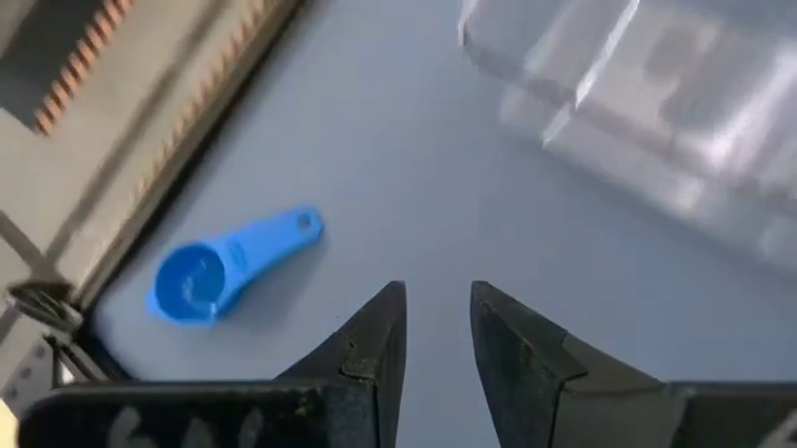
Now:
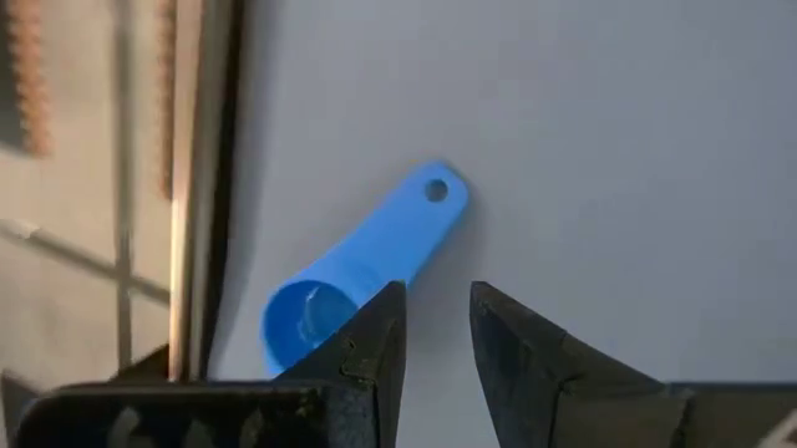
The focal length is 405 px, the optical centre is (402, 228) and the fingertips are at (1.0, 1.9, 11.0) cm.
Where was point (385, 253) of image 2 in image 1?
[262, 245]
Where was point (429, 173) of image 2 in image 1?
[303, 209]
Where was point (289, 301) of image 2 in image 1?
[183, 263]
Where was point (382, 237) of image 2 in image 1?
[259, 233]
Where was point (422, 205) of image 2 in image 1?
[292, 226]
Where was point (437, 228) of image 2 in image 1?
[294, 240]
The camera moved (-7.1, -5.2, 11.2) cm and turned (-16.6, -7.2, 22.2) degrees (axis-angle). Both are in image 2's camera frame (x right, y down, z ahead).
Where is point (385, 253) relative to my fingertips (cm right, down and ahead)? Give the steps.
Same point in image 1: (262, 245)
Lens distortion: small
Without the rotation = (262, 245) rotated by (16.6, 7.2, -22.2) degrees = (309, 172)
Disparity in y = 172 - 253 = -81 px
Pixels from centre = 172 - 228 = -56 px
Depth = (focal length × move down - pixels from centre × move ahead) / disparity = (405 × (-5.2) - (-56) × 11.2) / (-81) = (-2106 - (-627.2)) / (-81) = -1478.8 / (-81) = 18.3 cm
Right of the camera = (x - centre x) × depth / focal length = (385 - 402) × 18.3 / 405 = -0.8 cm
Down from the camera = (y - centre y) × depth / focal length = (253 - 228) × 18.3 / 405 = 1.1 cm
Offset = (right, down, depth) - fingertips = (-0.8, 1.1, 18.3) - (1.0, 1.9, 11.0) = (-1.8, -0.8, 7.3) cm
Is that point where the fingertips would close? no
